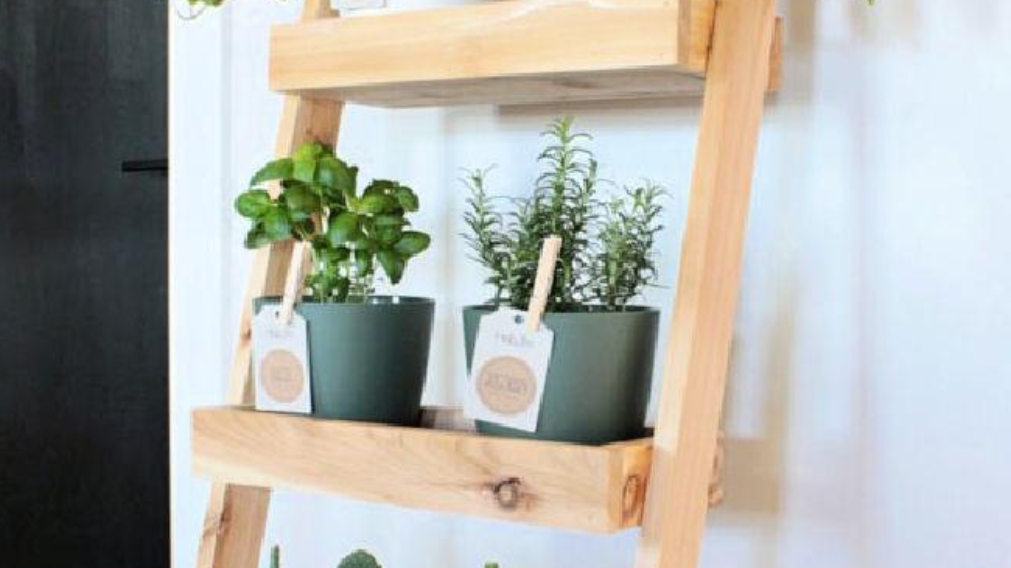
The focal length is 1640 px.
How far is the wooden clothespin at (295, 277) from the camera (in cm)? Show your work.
Endpoints: (305, 241), (284, 324)
True span ~ 8.1 cm
Apparent span = sqrt((305 - 284)**2 + (324 - 241)**2) = 86 px
Depth = focal length * true span / apparent span = 1640 * 8.1 / 86 = 154.5 cm
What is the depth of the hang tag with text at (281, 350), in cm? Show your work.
Endpoints: (277, 301), (283, 413)
True span ~ 10.8 cm
Apparent span = sqrt((283 - 277)**2 + (413 - 301)**2) = 112 px
Depth = focal length * true span / apparent span = 1640 * 10.8 / 112 = 158.1 cm
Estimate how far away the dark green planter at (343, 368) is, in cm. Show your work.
Endpoints: (251, 358), (429, 358)
True span ~ 16.8 cm
Apparent span = 429 - 251 = 178 px
Depth = focal length * true span / apparent span = 1640 * 16.8 / 178 = 154.8 cm
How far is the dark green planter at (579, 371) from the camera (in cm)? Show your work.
Endpoints: (465, 364), (655, 364)
True span ~ 16.7 cm
Apparent span = 655 - 465 = 190 px
Depth = focal length * true span / apparent span = 1640 * 16.7 / 190 = 144.1 cm
